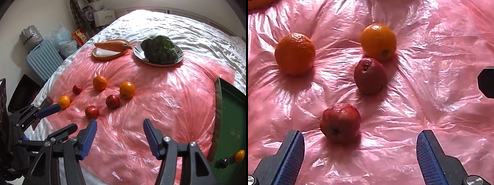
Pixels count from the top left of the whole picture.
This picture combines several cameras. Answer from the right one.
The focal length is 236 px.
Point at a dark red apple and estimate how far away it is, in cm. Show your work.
Position in the image: (340, 123)
Endpoints: (337, 144), (342, 103)
Apparent span = √((342 - 337)² + (144 - 103)²) = 41 px
Real span ≈ 3.4 cm
Depth = focal length · real span / apparent span = 236 · 3.4 / 41 = 19.6 cm
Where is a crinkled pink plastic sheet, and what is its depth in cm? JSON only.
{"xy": [434, 53], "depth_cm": 24.8}
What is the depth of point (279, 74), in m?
0.248
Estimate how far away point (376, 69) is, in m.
0.221
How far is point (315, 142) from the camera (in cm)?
19.4
